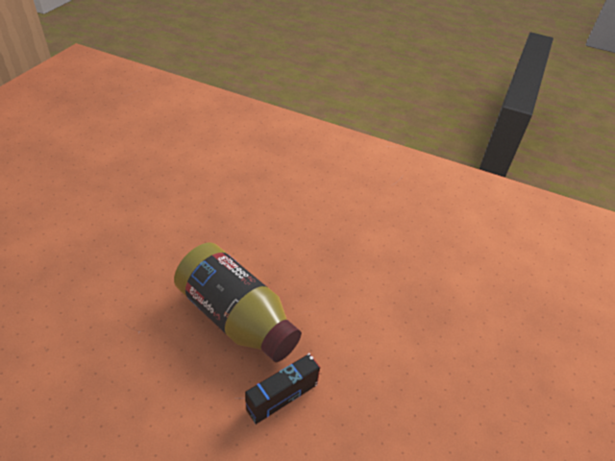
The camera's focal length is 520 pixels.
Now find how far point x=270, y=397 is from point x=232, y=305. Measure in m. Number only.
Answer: 0.073
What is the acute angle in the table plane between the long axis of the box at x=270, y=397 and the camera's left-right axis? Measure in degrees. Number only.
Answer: 36
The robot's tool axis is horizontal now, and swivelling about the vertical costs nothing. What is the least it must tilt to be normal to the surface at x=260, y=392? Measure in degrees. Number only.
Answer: 90
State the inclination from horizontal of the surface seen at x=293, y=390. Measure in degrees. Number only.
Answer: 90
